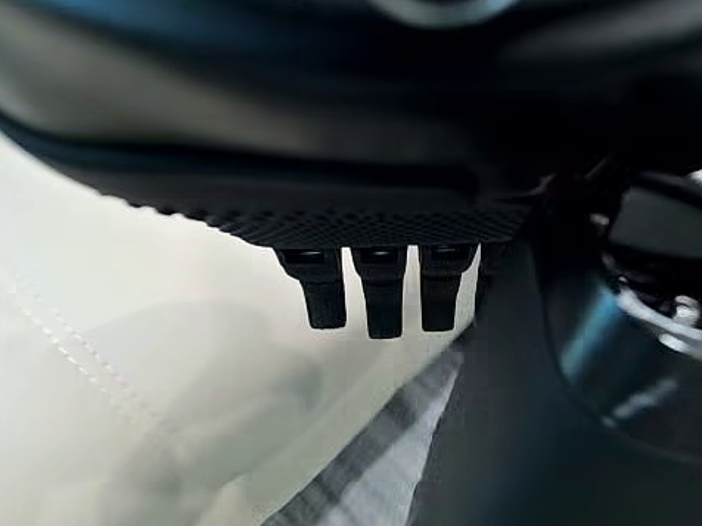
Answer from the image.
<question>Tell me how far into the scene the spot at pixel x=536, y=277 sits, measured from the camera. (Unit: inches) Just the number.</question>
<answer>2.5</answer>
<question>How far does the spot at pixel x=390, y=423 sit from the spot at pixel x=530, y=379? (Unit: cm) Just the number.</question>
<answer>58.4</answer>
